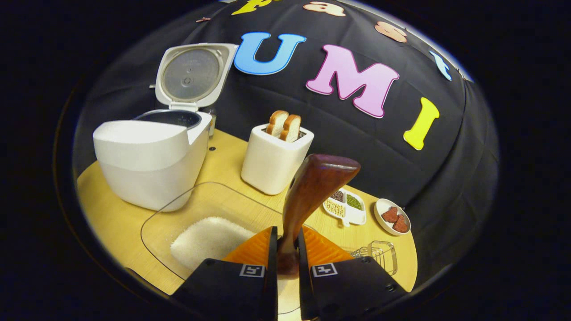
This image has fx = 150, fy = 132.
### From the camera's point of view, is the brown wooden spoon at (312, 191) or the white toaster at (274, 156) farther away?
The white toaster

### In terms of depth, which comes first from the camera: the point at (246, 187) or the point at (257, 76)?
The point at (246, 187)

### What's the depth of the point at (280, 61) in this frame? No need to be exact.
19 inches

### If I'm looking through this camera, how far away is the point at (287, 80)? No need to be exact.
20 inches

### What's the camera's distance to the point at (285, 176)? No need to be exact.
13 inches

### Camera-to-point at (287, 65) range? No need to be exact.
19 inches

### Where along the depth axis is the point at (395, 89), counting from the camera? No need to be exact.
16 inches

